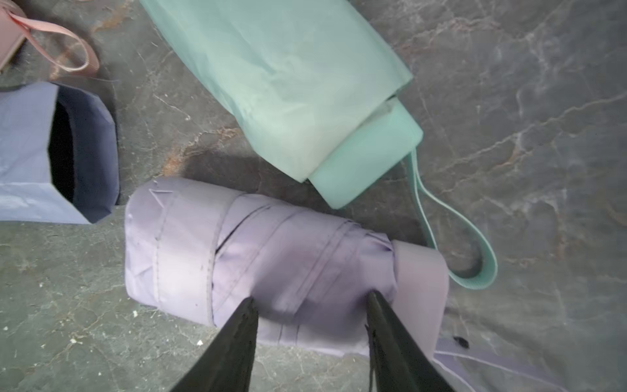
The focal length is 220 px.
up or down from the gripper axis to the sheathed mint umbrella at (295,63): up
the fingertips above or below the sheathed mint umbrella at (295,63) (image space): below
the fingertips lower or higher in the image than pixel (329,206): lower
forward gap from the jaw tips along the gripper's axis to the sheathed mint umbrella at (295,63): 1.6in
